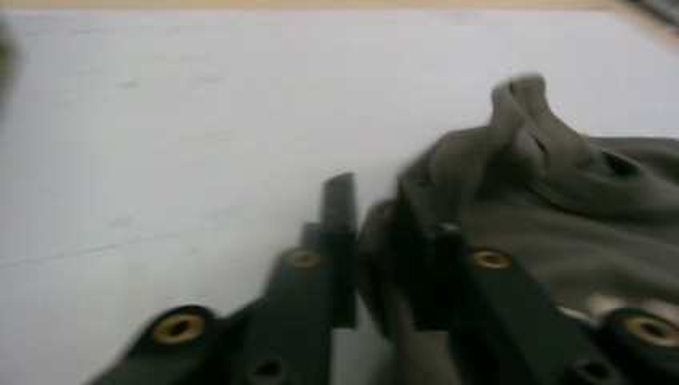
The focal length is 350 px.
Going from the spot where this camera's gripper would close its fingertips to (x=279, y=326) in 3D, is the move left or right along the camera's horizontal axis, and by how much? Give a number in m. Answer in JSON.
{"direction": "left", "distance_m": 0.019}

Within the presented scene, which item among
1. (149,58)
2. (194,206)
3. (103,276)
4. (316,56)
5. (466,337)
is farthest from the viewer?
(316,56)

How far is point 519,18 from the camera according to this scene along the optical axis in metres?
0.36

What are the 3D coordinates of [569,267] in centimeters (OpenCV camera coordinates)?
(11.4, 3.7, 17.2)

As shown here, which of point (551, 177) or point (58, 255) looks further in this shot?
point (551, 177)

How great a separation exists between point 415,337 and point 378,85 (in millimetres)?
182

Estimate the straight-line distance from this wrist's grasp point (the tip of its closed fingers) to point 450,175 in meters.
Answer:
0.08

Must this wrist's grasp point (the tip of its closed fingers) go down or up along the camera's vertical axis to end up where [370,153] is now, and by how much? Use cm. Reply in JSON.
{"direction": "up", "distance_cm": 3.1}

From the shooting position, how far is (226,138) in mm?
196

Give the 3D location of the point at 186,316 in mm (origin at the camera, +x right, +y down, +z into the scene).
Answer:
(-27, 22, 61)

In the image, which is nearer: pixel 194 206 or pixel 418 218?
pixel 418 218

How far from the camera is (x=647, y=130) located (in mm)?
266

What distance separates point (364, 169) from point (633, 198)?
0.16m

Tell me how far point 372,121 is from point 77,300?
0.18 meters

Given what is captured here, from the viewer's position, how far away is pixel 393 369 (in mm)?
121

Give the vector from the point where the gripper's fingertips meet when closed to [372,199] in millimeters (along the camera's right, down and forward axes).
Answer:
(7, -4, 71)

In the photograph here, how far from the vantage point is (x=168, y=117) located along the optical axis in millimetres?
200

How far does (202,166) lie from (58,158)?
69mm

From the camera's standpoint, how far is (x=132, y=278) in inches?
5.59

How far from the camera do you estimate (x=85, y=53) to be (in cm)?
22.4

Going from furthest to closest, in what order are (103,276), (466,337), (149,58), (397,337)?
(149,58) → (103,276) → (397,337) → (466,337)

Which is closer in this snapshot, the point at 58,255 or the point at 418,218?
the point at 418,218

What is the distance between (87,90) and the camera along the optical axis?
0.669 ft

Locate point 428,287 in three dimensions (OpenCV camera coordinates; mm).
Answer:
(20, 21, 79)

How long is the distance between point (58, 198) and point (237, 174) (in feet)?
0.27

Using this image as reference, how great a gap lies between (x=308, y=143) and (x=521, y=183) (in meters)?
0.12

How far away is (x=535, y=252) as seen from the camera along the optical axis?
17.7 centimetres
